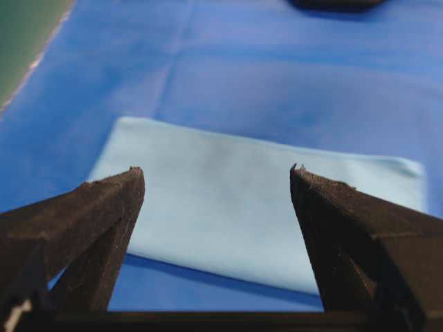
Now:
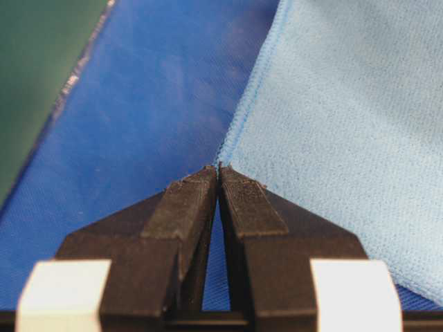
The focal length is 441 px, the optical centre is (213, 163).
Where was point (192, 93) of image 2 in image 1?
[35, 168]
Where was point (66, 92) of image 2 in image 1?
out of view
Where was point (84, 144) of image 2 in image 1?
out of view
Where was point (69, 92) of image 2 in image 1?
out of view
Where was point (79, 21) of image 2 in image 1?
out of view
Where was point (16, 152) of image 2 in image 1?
out of view
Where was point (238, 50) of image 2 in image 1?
[62, 146]
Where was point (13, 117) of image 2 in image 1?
out of view
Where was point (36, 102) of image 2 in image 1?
out of view
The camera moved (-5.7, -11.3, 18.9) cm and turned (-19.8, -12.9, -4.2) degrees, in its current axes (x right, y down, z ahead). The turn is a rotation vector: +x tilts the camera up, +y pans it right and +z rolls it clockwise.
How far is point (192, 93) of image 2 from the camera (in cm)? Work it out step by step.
Same point in image 1: (35, 168)
Lens distortion: small
Without the rotation = (35, 168) rotated by (19.8, 12.9, 4.2) degrees = (142, 4)
Shift in y = 4 − 93 = -89 px
Pixels from centre = 4 − 163 = -159 px
Depth = (focal length × move down − pixels from centre × move ahead) ÷ shift = (441 × (-11.3) − (-159) × 18.9) ÷ (-89) = (-4983.3 − (-3005.1)) ÷ (-89) = -1978.2 ÷ (-89) = 22.2 cm
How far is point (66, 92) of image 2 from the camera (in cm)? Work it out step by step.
Same point in image 1: out of view, so can't triangulate
Depth ≈ 23.9 cm
